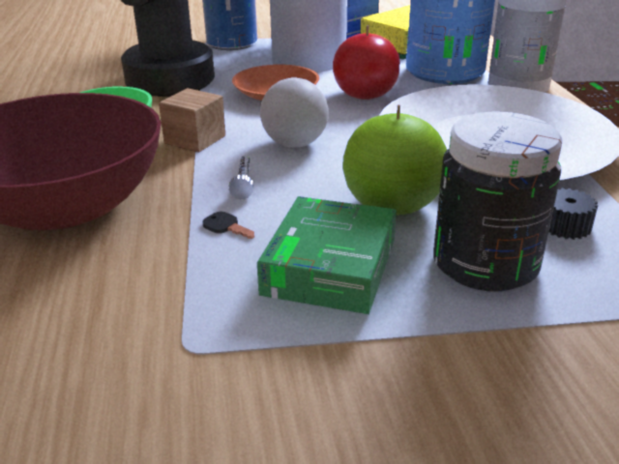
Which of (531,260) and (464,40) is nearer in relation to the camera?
(531,260)

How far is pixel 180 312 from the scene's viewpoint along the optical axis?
0.414m

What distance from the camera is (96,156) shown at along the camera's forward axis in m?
0.564

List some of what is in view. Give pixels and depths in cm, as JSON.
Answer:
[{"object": "bowl", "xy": [72, 150], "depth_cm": 56.6}, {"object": "key", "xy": [225, 224], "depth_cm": 49.1}, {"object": "block", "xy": [192, 119], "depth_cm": 58.4}, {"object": "jar", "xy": [496, 199], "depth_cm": 38.6}]

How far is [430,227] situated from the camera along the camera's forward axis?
491 millimetres

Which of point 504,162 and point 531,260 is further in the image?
point 531,260

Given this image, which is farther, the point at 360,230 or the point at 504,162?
the point at 360,230

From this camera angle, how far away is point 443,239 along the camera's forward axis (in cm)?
42.5

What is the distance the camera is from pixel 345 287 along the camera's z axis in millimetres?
402

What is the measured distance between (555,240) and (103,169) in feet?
1.027

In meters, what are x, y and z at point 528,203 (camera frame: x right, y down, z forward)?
(0.125, -0.016, 0.387)

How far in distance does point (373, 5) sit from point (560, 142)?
20.55 inches

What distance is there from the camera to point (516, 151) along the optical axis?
0.376 meters

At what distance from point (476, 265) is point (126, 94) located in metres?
0.408

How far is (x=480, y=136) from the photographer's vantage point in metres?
0.393

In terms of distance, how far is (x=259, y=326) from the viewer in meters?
0.401

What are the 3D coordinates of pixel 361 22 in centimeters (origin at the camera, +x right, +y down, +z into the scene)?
(6.4, -25.8, 83.7)

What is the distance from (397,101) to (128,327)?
0.362 metres
